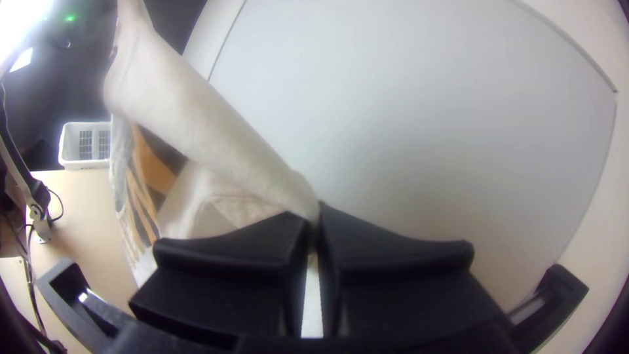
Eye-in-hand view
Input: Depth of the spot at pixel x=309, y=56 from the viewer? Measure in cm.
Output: 84.2
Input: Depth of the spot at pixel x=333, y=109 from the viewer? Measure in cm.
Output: 78.4
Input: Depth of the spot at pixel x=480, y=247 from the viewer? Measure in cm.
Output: 51.0
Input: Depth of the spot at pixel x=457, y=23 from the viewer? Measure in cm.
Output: 55.4
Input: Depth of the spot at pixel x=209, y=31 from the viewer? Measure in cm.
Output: 124.6
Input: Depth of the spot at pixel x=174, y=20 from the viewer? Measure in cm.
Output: 123.4
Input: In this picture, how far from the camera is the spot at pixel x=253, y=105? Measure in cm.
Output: 97.8
